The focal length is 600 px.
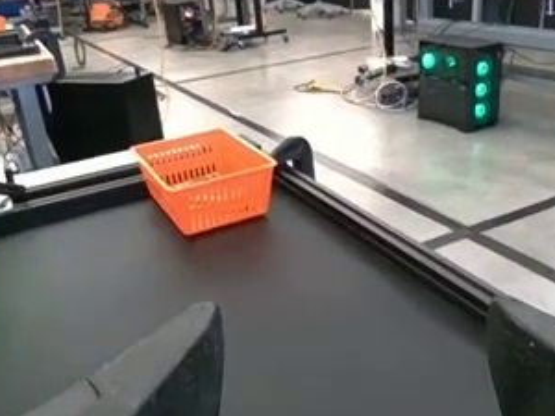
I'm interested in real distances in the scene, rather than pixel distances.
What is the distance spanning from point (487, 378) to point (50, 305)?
13.55 inches

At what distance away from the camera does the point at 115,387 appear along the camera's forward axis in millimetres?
68

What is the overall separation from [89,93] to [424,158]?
161.0 centimetres

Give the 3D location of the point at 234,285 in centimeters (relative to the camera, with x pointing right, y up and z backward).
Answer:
(-3.5, -6.4, -49.5)

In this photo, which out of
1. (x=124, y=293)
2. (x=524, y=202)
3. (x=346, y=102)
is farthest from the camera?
(x=346, y=102)

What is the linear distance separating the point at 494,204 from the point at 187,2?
12.126 feet

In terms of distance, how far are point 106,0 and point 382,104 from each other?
2610 millimetres

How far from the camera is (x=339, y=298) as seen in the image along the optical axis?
1.505 feet

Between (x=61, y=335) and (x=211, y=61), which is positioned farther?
(x=211, y=61)

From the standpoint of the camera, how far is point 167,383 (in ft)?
0.230

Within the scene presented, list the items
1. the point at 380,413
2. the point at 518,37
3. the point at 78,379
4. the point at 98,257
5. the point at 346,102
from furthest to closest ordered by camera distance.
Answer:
the point at 346,102
the point at 518,37
the point at 98,257
the point at 78,379
the point at 380,413

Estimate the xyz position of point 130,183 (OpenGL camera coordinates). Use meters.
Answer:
(-0.166, 0.027, -0.688)

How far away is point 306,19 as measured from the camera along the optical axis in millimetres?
5851

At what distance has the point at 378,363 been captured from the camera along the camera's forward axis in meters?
0.382

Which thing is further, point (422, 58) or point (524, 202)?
point (422, 58)

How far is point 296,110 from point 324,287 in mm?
3517

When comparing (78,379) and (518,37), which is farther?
(518,37)

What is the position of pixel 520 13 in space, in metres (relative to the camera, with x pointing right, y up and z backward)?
(1.363, 1.085, -3.312)

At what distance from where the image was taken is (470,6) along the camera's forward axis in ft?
11.468

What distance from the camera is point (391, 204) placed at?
8.290 feet

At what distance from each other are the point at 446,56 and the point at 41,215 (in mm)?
3004

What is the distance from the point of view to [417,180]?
2.731m

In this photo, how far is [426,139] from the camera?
3218mm
